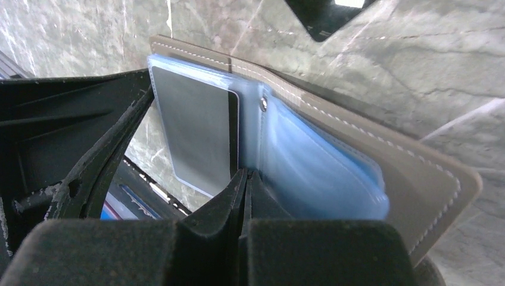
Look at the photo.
Q: lateral offset of the taupe card holder near (417, 173) from the end effector's fingertips. right 62 mm
